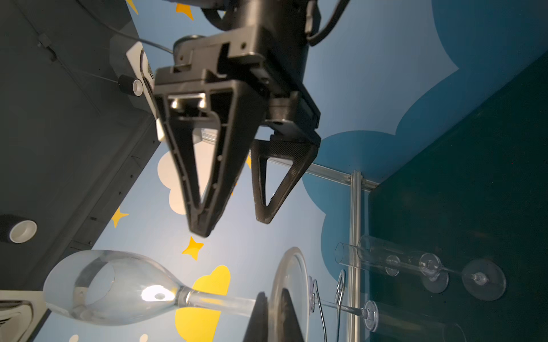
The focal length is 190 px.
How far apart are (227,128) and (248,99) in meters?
0.015

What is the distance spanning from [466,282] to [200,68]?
0.573 meters

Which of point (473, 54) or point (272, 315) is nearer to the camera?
point (272, 315)

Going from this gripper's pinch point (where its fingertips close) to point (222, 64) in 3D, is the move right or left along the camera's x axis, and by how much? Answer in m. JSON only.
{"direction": "left", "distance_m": 0.022}

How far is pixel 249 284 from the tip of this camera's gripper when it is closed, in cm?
59.2

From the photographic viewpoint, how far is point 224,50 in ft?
0.306

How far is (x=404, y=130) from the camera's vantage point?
0.625 meters

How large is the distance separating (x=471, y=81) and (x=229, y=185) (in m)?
0.686

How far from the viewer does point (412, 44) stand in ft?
1.458

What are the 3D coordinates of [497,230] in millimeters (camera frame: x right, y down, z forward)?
(433, 68, 364)

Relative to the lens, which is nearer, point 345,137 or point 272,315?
point 272,315

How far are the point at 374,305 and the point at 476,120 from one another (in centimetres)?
48.6

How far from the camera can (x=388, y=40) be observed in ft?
1.474

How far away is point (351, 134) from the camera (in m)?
0.685

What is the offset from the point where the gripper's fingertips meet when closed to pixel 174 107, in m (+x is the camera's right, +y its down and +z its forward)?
(-0.049, -0.092, 0.007)

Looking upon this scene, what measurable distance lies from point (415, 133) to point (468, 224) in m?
0.319

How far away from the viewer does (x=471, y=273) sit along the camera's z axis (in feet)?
1.262

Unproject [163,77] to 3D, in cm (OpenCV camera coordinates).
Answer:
(-5.7, -5.7, 10.3)

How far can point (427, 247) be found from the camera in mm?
496

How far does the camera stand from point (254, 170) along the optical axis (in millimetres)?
172

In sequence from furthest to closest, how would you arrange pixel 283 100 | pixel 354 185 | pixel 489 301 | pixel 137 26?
pixel 354 185 > pixel 137 26 > pixel 489 301 > pixel 283 100

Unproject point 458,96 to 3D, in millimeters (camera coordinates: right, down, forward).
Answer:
(497, -233, 506)

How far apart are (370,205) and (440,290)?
1.292 feet

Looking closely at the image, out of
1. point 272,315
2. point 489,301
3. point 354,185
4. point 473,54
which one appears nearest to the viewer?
point 272,315

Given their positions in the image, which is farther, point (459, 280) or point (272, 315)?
point (459, 280)

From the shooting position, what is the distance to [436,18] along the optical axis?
40.2cm

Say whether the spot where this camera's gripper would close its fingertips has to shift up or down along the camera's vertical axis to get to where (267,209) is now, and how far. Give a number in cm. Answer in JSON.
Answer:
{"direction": "up", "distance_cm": 3.5}
